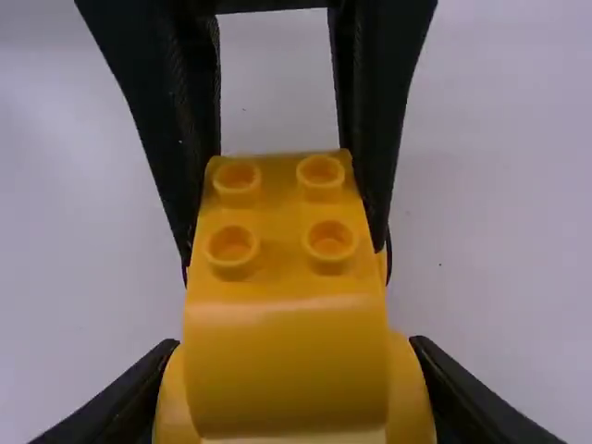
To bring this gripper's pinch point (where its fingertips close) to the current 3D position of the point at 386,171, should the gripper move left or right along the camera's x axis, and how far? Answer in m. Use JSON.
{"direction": "right", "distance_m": 0.017}

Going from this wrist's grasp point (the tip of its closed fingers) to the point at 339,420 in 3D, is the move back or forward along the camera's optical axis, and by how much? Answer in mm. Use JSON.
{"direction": "back", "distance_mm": 32}

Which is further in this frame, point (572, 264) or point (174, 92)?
point (572, 264)

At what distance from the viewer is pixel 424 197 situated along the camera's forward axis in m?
0.150

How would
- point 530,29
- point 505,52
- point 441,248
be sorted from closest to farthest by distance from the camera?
point 441,248
point 505,52
point 530,29

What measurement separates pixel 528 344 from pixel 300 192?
89 mm

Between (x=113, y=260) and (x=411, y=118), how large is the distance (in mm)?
153

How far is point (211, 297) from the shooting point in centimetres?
6.4

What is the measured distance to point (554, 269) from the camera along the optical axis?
127 mm

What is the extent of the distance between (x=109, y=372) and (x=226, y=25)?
0.245 meters

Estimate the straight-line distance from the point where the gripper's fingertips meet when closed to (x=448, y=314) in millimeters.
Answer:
53

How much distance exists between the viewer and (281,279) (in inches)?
2.59

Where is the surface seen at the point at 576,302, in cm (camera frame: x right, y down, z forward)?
(9.2, 2.5, 11.8)

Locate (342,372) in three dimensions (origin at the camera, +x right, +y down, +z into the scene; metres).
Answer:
(0.008, 0.025, 0.061)

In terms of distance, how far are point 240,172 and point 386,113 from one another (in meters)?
0.033

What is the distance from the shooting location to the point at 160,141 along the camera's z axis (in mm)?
66

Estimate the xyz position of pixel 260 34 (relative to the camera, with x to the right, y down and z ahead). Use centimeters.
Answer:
(-2.6, -13.4, 25.2)

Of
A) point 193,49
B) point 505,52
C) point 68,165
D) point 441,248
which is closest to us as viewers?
point 193,49

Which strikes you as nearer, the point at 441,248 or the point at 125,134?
the point at 441,248

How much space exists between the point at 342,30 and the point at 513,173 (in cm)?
10.9

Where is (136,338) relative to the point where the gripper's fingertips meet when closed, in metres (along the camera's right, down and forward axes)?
(-0.051, 0.000, 0.019)

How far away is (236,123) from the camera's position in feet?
0.608

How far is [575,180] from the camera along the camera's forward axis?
15.5 centimetres

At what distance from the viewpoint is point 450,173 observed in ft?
0.522

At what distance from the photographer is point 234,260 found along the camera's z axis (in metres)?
0.067

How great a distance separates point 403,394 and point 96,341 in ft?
0.309
